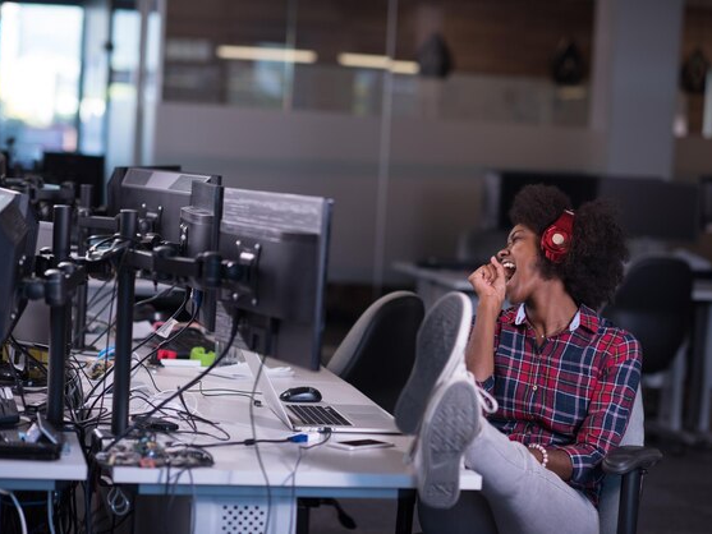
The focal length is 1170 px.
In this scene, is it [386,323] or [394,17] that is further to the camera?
[394,17]

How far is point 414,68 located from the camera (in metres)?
8.67

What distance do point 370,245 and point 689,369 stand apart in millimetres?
2713

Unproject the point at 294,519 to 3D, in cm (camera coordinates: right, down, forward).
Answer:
(-11, 47, 218)

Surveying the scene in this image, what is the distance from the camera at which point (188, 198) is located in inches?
106

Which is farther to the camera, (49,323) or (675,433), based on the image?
(675,433)

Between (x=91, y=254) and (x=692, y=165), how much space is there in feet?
26.3

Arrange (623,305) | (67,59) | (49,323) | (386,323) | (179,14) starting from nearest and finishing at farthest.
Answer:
(49,323) < (386,323) < (623,305) < (179,14) < (67,59)

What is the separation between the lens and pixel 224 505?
217cm

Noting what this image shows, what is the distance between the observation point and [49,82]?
378 inches

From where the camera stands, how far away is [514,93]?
353 inches

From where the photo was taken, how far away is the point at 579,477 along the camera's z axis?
103 inches

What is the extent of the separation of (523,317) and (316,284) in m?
0.95

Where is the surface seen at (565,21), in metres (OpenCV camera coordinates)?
(1.65, -1.94, 9.23)

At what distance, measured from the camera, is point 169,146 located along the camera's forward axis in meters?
8.07

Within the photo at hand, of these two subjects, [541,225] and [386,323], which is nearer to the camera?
[541,225]

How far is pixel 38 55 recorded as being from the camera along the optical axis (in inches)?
378

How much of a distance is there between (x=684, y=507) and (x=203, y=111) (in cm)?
467

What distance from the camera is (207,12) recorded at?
27.0 ft

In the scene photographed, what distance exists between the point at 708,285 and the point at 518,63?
125 inches

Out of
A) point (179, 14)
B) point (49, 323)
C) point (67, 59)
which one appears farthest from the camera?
point (67, 59)

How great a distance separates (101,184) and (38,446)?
3.58 m

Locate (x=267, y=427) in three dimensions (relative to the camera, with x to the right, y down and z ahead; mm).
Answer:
(-195, 354, 2593)
